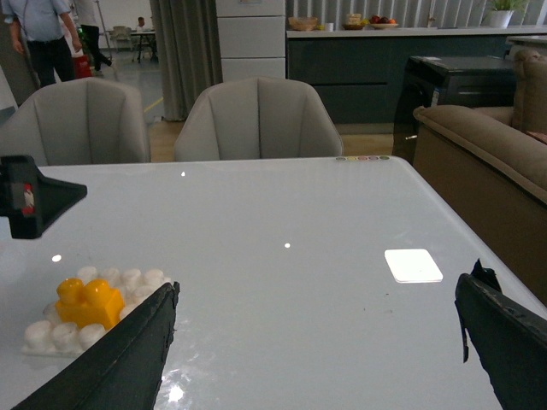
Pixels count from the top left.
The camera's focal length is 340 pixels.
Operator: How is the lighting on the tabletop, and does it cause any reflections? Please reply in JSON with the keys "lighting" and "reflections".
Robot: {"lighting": "bright indoor light", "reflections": "small bright spots of glare on the glossy tabletop"}
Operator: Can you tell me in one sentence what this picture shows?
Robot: A robot's or hand-held gripper's dark fingers reach over a glossy white table holding a yellow piece on a white studded base and a small white square, with grey chairs, a brown sofa and a kitchen-like counter behind.
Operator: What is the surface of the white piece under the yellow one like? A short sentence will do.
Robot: It is covered in raised, rounded studs.
Operator: Quick check: fingertips to the yellow block at pixel [86, 300], along the approach axis, how far?
Robot: Approximately 20.3 centimetres.
Operator: In end-effector terms, how much left/right and up/down until the tool tip points at the yellow block at pixel [86, 300]?
Robot: 22.1 centimetres to the left and 21.1 centimetres down, then it's aligned.
